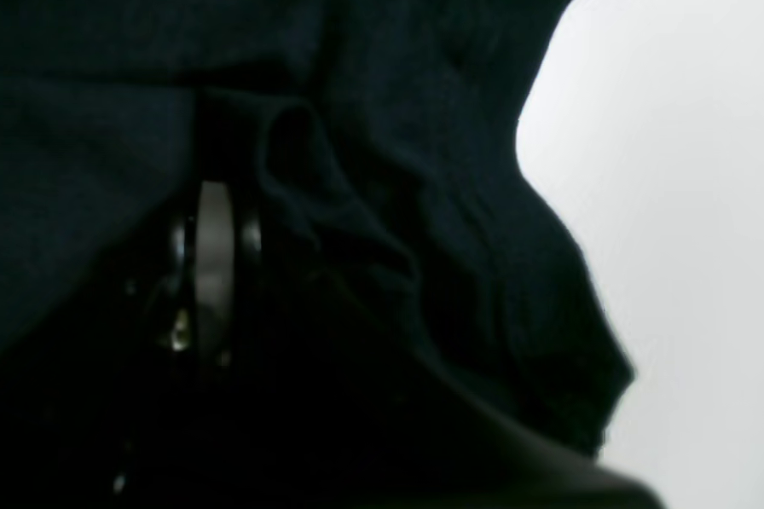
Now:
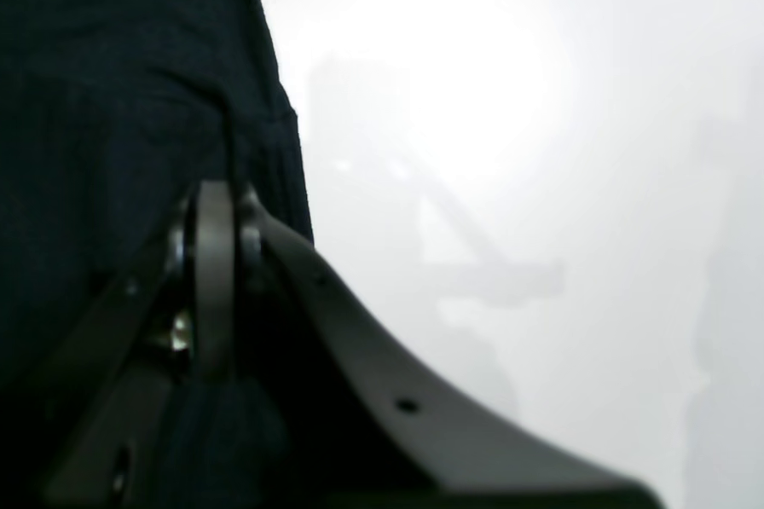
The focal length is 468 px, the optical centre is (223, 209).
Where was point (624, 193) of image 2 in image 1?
out of view
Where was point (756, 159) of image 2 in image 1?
out of view
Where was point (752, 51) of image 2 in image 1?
out of view
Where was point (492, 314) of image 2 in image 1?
out of view
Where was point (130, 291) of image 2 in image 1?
on the gripper
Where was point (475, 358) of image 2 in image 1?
out of view
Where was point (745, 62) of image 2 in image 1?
out of view
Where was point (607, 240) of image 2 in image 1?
out of view
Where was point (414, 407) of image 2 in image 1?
on the gripper
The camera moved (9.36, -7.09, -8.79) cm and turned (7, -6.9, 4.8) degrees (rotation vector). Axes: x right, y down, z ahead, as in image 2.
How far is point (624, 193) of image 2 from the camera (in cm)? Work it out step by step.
In image 1: out of view, so can't triangulate
Estimated depth: about 19.4 cm
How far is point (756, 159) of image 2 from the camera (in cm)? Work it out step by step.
In image 1: out of view, so can't triangulate
Estimated depth: about 19.3 cm
